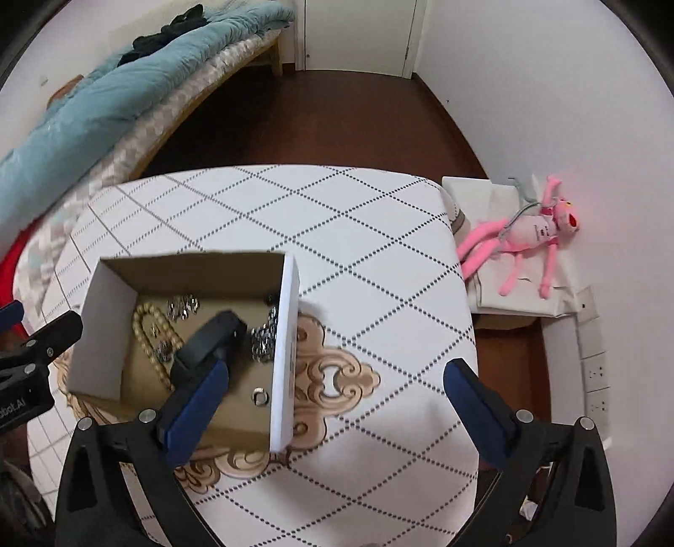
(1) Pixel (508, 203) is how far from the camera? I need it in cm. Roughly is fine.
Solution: 61 centimeters
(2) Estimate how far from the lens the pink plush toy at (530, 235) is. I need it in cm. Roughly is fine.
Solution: 52 centimeters
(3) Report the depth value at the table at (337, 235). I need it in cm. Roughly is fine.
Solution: 25 centimeters
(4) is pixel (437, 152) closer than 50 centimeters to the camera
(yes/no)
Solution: no
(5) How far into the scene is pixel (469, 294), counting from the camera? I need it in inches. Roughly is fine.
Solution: 21 inches
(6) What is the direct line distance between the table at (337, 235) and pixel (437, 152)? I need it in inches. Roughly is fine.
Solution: 44 inches
